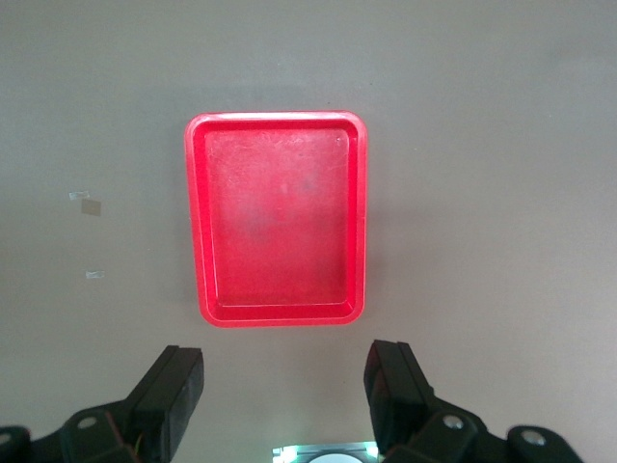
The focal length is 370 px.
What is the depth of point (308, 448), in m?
0.70
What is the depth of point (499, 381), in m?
0.68
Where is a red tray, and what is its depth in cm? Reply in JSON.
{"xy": [277, 178], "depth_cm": 58.1}
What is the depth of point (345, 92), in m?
0.55
